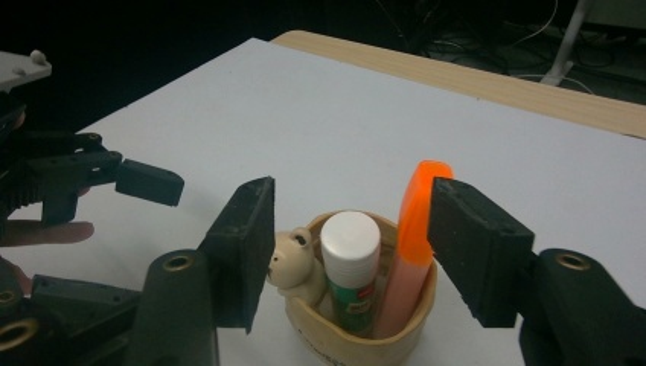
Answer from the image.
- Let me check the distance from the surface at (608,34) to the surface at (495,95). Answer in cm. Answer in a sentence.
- The real-world distance between the surface at (608,34) and the surface at (495,95) is approximately 169.1 centimetres.
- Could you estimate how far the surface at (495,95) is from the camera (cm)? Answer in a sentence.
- The distance between the camera and the surface at (495,95) comes out to 40.2 centimetres.
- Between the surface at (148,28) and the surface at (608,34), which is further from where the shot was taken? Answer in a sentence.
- For the surface at (608,34) versus the surface at (148,28), the deeper object is the surface at (608,34).
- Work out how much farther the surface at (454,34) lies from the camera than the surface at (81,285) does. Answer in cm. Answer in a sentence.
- The surface at (454,34) sits deeper in the scene than the surface at (81,285), by 166.3 centimetres.
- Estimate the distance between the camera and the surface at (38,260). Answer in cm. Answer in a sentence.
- The distance from the camera to the surface at (38,260) is 29.3 centimetres.
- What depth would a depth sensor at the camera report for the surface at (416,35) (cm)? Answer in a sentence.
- The surface at (416,35) is at a depth of 163.2 centimetres.
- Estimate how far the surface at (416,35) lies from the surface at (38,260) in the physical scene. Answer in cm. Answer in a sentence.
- The vector from the surface at (38,260) to the surface at (416,35) has a length of 171.5 centimetres.
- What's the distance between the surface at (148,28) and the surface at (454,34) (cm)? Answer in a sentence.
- Measured point to point, the surface at (148,28) and the surface at (454,34) are 151.4 centimetres apart.
